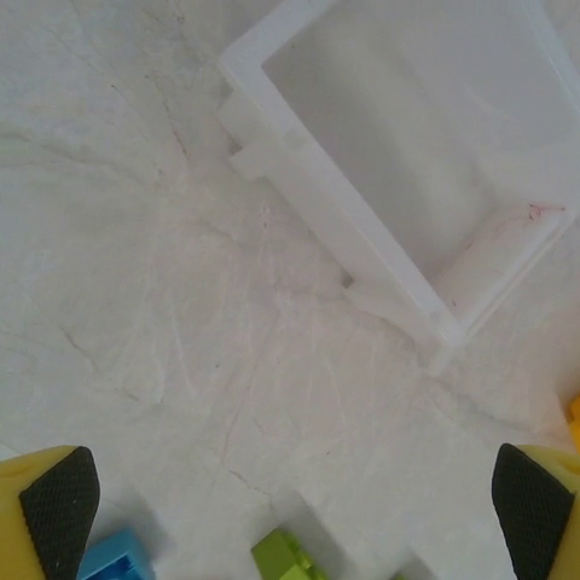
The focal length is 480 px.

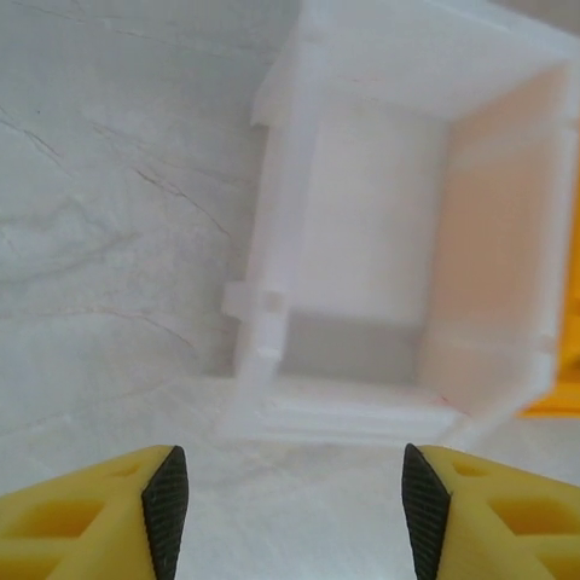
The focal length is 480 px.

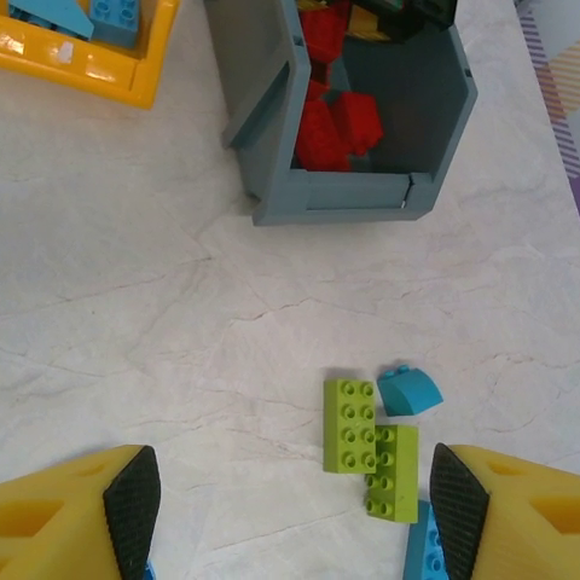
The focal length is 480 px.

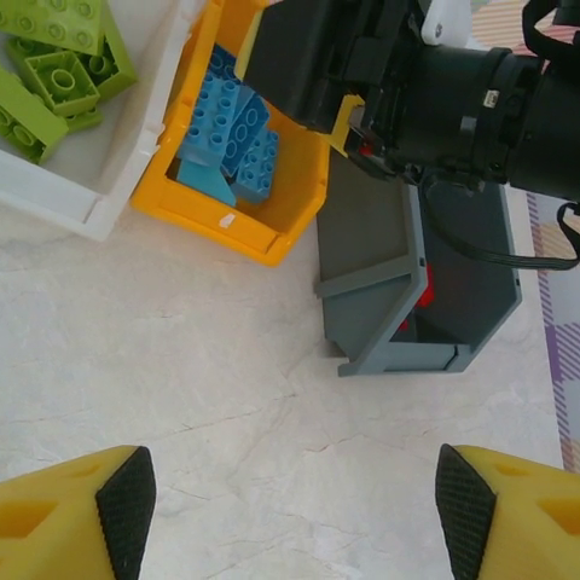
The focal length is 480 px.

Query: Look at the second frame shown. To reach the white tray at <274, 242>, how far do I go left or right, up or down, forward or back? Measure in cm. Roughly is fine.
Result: 1 cm left, 2 cm up and 8 cm forward in the hand's frame.
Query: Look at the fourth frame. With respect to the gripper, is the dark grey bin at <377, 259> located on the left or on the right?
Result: Looks like right.
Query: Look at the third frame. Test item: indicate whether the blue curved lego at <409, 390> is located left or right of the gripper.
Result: The answer is right.
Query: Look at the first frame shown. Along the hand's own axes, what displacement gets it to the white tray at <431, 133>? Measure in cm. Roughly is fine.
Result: Roughly 8 cm right, 4 cm up and 21 cm forward.
